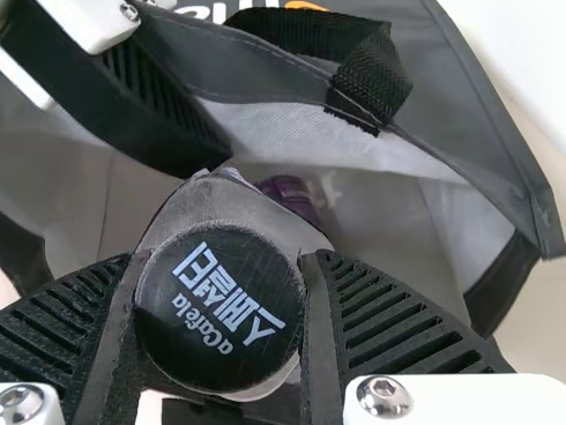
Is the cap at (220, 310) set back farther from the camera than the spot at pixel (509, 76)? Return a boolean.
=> false
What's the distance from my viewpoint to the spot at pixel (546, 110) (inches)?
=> Roughly 17.0 in.
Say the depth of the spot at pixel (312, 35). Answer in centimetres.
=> Around 23.8 cm.
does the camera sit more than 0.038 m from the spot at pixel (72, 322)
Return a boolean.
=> true
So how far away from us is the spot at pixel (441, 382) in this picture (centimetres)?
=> 6.6 cm, roughly.
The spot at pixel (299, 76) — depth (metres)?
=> It's about 0.182 m away.
